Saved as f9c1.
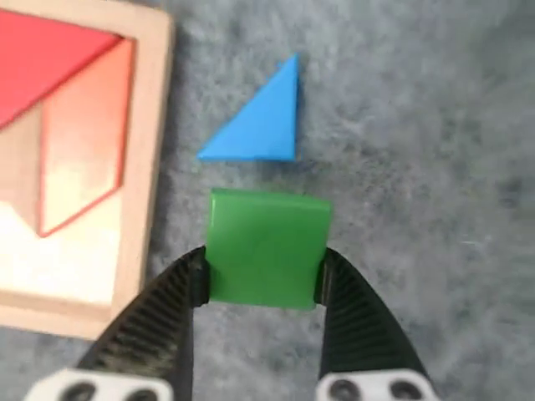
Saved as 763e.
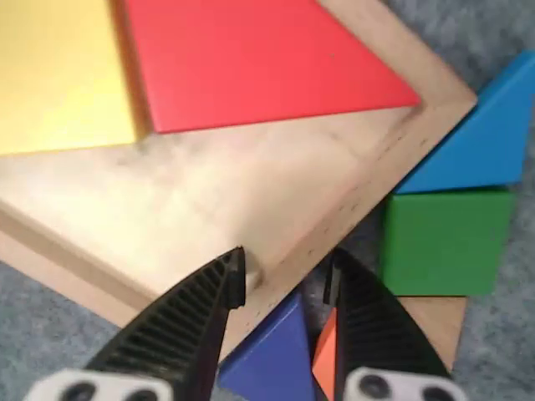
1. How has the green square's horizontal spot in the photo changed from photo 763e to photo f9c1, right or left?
left
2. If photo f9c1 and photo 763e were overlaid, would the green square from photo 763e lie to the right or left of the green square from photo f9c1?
right
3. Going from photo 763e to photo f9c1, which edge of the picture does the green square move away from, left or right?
right
